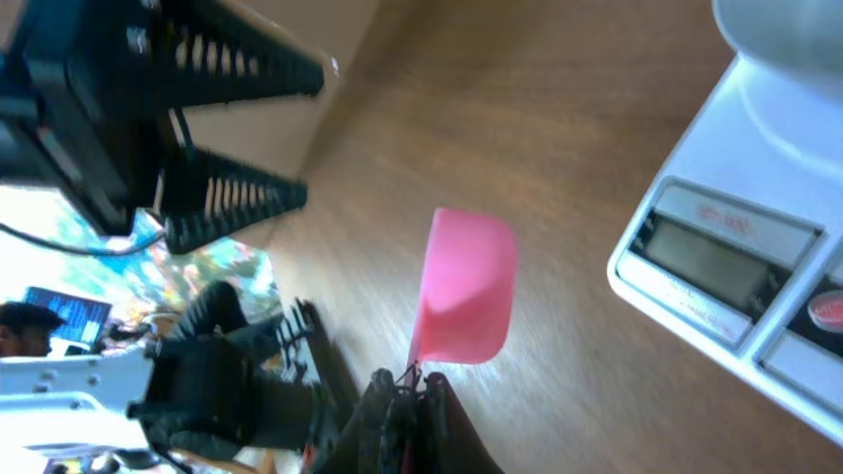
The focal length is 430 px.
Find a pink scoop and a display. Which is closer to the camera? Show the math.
Pink scoop: at (466, 296), depth ≈ 10.6 cm
Display: at (721, 270), depth ≈ 18.3 cm
Compare the depths: 10.6 < 18.3
Answer: pink scoop
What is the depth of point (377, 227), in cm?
50.1
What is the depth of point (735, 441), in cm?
17.4
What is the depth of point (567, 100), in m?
0.320
